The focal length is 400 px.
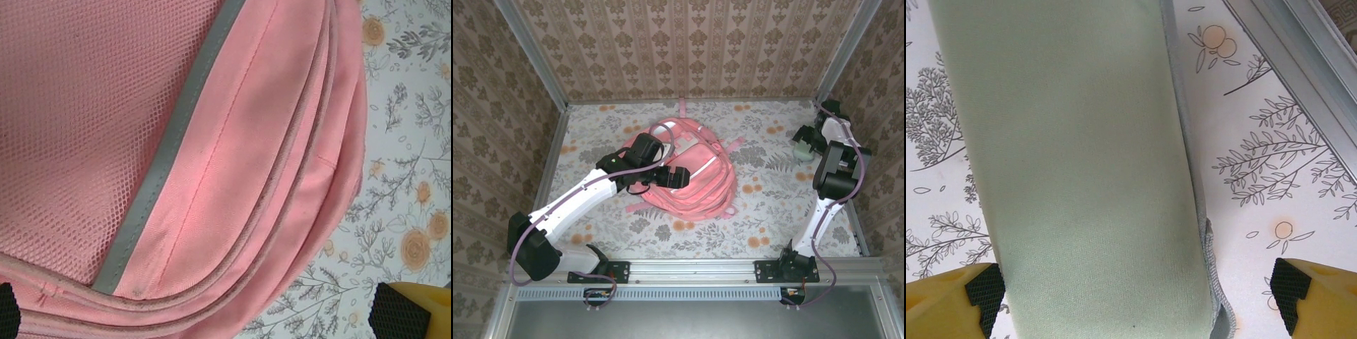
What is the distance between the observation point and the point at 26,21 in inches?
6.04

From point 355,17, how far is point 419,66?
0.595ft

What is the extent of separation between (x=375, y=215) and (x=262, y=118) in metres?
0.215

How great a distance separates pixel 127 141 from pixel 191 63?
5.0cm

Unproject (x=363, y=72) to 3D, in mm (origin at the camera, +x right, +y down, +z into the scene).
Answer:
(90, -63, 262)

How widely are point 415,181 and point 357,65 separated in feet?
0.618

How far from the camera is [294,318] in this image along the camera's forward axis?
12.71 inches

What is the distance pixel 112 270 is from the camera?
0.163 meters

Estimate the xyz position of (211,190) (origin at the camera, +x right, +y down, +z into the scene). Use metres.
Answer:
(-0.007, 0.010, 0.190)

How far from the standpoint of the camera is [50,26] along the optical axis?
15.9 cm

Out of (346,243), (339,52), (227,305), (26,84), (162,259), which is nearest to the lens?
(26,84)

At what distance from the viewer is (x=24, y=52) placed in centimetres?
15.3

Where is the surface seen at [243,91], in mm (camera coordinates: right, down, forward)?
(9, -39, 199)

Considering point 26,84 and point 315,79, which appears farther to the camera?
point 315,79

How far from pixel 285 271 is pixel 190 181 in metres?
0.088

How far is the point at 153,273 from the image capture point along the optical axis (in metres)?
0.172

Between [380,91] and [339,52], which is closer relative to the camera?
[339,52]

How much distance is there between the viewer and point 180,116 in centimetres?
18.2

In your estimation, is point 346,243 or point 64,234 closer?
point 64,234

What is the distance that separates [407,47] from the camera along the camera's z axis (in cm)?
39.8

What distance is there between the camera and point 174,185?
17.8cm

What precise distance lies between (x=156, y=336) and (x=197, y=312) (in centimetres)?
2.3

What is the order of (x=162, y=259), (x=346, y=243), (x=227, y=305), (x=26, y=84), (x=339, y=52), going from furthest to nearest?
(x=346, y=243) > (x=339, y=52) > (x=227, y=305) > (x=162, y=259) > (x=26, y=84)
